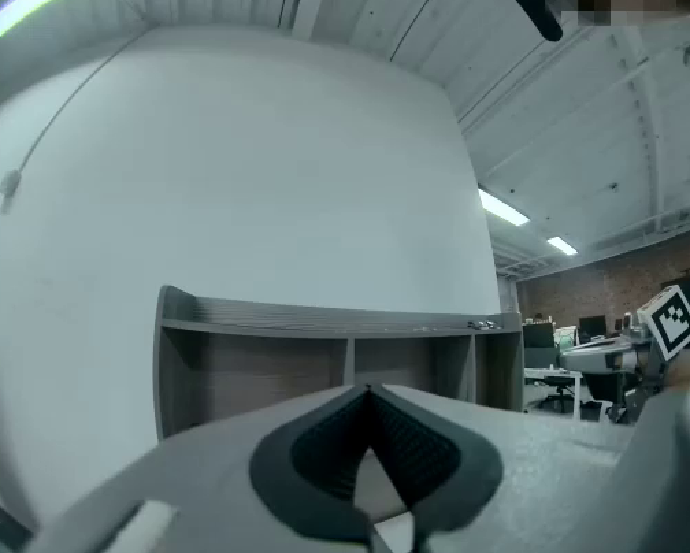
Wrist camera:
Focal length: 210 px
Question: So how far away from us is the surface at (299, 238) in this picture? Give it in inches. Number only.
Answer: 19.3

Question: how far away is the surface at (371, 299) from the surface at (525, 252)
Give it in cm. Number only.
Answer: 457.6

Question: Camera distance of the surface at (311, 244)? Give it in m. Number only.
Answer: 0.495

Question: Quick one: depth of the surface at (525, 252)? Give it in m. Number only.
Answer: 3.302

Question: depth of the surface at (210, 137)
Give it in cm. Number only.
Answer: 47.8

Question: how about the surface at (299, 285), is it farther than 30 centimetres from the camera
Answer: yes

